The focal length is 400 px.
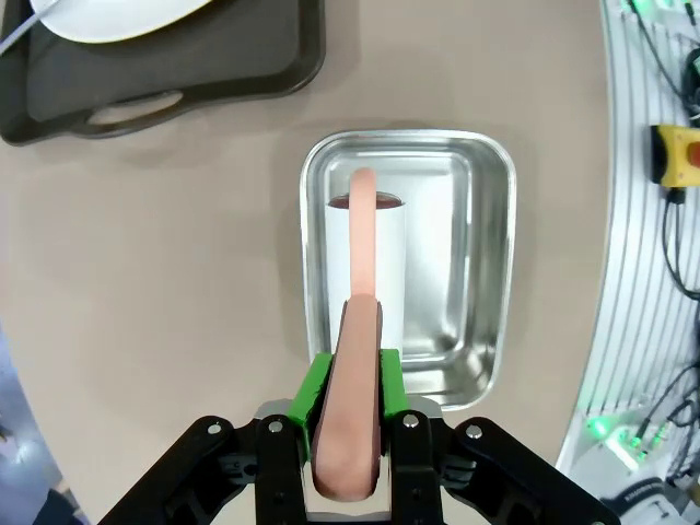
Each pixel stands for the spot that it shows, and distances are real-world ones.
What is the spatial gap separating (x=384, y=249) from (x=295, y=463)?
4.89 inches

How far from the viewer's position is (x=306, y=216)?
227mm

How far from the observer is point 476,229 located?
276 millimetres

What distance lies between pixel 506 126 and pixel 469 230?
0.273 ft

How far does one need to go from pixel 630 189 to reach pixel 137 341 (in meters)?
0.584

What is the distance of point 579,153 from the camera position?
0.268 m

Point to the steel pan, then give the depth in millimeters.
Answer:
(481,275), 279 millimeters

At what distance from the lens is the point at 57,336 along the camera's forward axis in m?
0.309

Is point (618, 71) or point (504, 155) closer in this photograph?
point (504, 155)

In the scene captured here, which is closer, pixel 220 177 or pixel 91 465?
pixel 220 177

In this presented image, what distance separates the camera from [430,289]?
0.971 feet

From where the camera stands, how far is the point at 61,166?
26.6 centimetres

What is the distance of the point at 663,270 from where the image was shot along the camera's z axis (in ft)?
1.465

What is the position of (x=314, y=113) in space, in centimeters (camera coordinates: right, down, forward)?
(-2.4, -10.8, 26.2)

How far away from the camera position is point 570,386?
325 millimetres

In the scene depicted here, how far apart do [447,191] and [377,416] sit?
0.646ft

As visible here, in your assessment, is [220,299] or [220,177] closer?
[220,177]

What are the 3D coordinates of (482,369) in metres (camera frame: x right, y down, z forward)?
(0.096, 0.072, 0.268)
